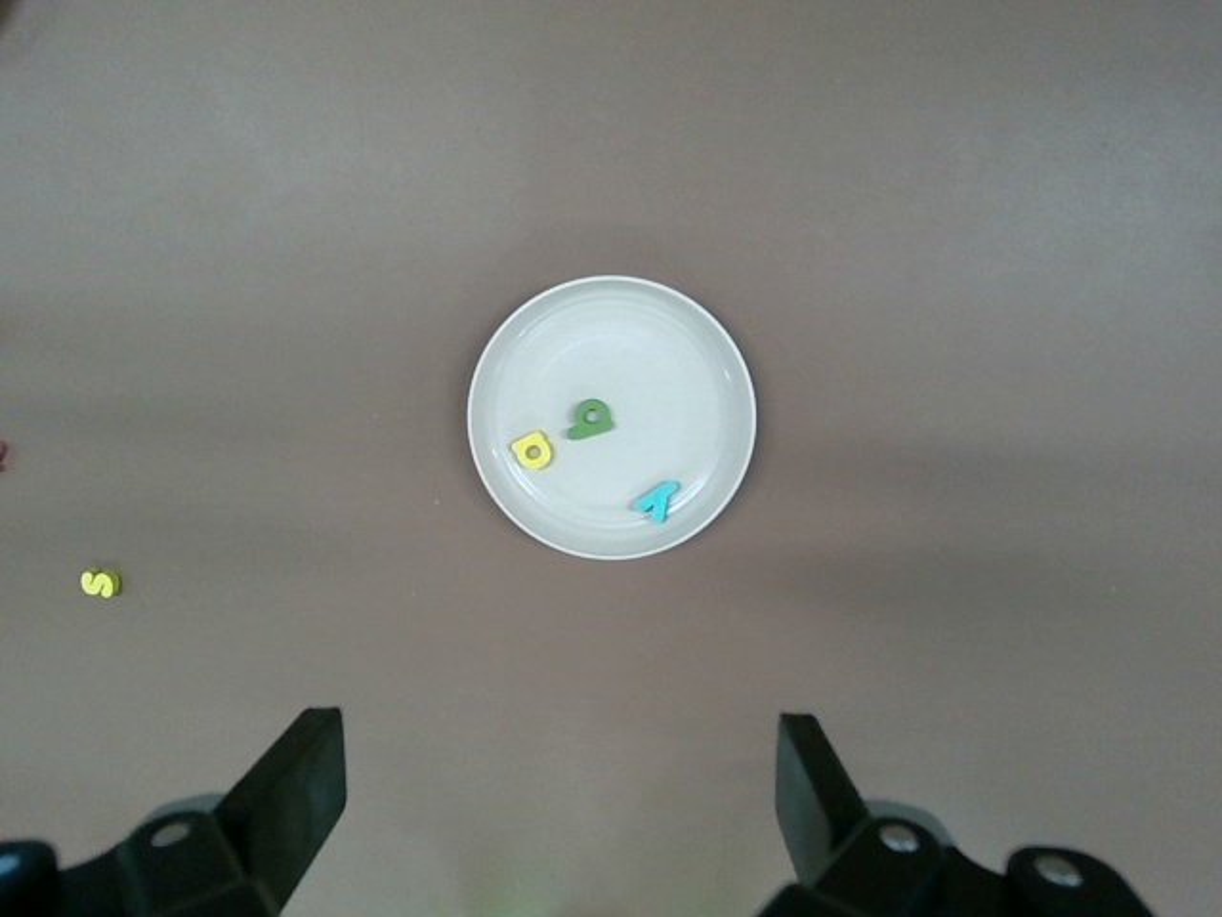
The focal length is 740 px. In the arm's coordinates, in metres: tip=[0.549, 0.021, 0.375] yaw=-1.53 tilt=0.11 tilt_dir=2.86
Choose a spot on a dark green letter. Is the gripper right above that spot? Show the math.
Dark green letter: at (594, 415)
Where the gripper would land: (613, 431)
Offset right in the picture ~ -0.014 m
Offset up in the picture ~ 0.012 m
Picture right, in the arm's axes = (cos(yaw), sin(yaw)) = (cos(-1.53), sin(-1.53)) = (0.041, -0.999)
Picture up, in the arm's axes = (-sin(yaw), cos(yaw)) = (0.999, 0.041)
Move = offset right * picture right + offset up * picture up = -0.014 * (0.041, -0.999) + 0.012 * (0.999, 0.041) = (0.011, 0.014) m
Target = tip + move = (0.549, 0.021) + (0.011, 0.014) = (0.560, 0.035) m
Length of the move = sqrt(0.011**2 + 0.014**2) = 0.018 m
Lined up (within 0.02 m)? 0.018 < 0.02, so yes
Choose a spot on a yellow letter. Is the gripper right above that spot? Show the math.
Yellow letter: at (533, 451)
Where the gripper would land: (613, 431)
Offset right in the picture ~ -0.058 m
Offset up in the picture ~ -0.014 m
Picture right, in the arm's axes = (cos(yaw), sin(yaw)) = (cos(-1.53), sin(-1.53)) = (0.041, -0.999)
Picture up, in the arm's axes = (-sin(yaw), cos(yaw)) = (0.999, 0.041)
Move = offset right * picture right + offset up * picture up = -0.058 * (0.041, -0.999) + (-0.014) * (0.999, 0.041) = (-0.016, 0.057) m
Target = tip + move = (0.549, 0.021) + (-0.016, 0.057) = (0.533, 0.078) m
Length of the move = sqrt((-0.016)**2 + 0.057**2) = 0.059 m
Lined up (within 0.02 m)? 0.059 >= 0.02, so no
